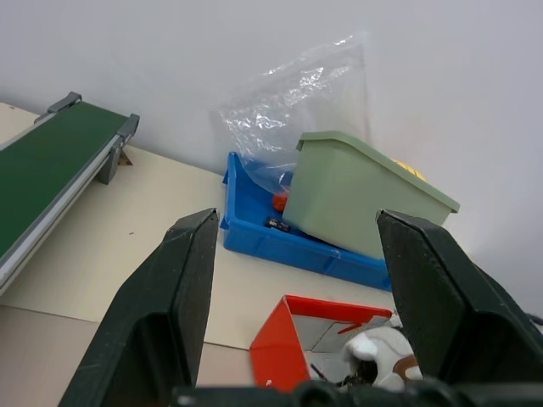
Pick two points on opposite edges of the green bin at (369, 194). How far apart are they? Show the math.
Actual size: about 15.2 cm
Edges: (343, 247), (387, 158)
Apparent size = sqrt((387 - 343)^2 + (247 - 158)^2) = 99 px
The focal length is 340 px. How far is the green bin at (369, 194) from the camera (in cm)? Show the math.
Depth = focal length * actual size / apparent size = 340 * 15.2 / 99 = 52.2 cm
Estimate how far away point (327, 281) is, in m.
0.530
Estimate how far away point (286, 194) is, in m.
0.605
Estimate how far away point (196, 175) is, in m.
0.632
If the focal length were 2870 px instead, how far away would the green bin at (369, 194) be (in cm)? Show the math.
Depth = focal length * actual size / apparent size = 2870 * 15.2 / 99 = 440.6 cm
